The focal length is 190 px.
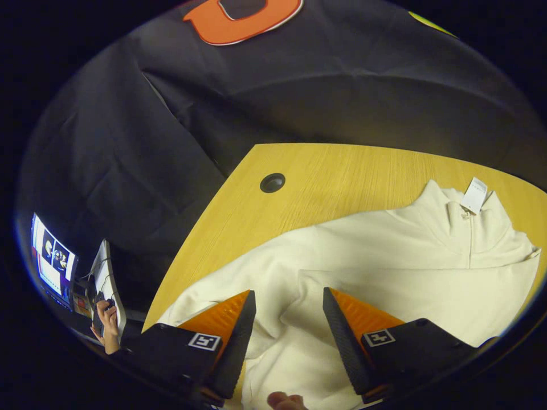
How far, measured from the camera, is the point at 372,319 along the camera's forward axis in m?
0.077

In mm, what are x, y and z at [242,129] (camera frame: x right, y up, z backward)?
(-99, 263, -513)

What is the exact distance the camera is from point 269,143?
49.5 cm

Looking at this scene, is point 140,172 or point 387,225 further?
point 140,172

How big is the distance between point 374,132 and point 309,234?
0.288 m

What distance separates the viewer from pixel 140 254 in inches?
28.37

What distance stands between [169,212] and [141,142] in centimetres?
35.2

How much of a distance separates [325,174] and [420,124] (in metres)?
0.236

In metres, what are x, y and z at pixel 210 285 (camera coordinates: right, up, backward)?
(-0.094, -0.132, -0.232)

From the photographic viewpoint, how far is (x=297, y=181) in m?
0.350

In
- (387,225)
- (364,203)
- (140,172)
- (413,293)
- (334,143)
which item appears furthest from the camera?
(140,172)

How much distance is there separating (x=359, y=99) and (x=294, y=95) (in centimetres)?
13.8

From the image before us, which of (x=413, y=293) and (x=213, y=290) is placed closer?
(x=413, y=293)

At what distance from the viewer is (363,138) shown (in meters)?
0.348

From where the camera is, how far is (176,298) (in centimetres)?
27.5

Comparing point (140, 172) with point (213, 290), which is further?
point (140, 172)

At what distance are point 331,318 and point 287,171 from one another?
329 millimetres

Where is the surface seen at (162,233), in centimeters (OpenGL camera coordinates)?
(-51.5, -14.1, -71.9)

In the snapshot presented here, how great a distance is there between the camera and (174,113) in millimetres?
490

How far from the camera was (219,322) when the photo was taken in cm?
9.3

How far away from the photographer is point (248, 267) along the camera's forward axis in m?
0.242

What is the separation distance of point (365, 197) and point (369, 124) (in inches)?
7.41

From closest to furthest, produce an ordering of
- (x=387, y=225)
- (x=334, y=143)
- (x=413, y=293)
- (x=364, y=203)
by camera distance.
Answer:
(x=413, y=293)
(x=387, y=225)
(x=364, y=203)
(x=334, y=143)
